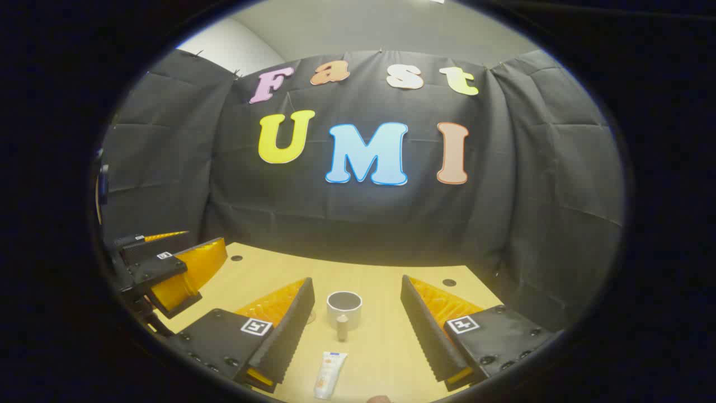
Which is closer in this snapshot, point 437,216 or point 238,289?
point 238,289

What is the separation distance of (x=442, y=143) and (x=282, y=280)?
0.889 metres

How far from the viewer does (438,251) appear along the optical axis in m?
0.771

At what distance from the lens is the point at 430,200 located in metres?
0.749

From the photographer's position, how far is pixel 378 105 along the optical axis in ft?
2.365

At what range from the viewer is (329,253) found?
823 mm

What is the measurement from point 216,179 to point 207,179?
0.204 ft

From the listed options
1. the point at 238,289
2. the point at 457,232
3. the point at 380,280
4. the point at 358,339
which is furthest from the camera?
the point at 457,232

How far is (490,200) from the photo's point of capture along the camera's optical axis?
2.345 ft

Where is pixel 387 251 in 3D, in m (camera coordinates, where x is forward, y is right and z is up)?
(0.792, 0.129, -0.236)

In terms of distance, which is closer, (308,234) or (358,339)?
(358,339)

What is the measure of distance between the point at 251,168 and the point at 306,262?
0.632 metres

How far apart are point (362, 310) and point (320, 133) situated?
80.8 centimetres

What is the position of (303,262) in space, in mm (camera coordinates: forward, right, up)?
(650, -218, -249)

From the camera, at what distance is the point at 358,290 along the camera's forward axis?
1.617 feet

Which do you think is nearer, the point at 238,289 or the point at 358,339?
the point at 358,339

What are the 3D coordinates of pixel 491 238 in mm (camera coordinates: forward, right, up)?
(739, 689, -189)

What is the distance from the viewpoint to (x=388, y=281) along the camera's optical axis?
1.843 ft

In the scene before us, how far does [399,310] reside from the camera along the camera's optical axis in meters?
0.385

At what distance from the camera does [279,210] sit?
0.831 metres

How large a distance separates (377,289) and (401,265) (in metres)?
0.321

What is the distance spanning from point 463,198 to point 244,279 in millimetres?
937

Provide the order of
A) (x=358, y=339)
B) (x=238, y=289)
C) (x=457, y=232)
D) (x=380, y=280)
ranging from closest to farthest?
(x=358, y=339) → (x=238, y=289) → (x=380, y=280) → (x=457, y=232)
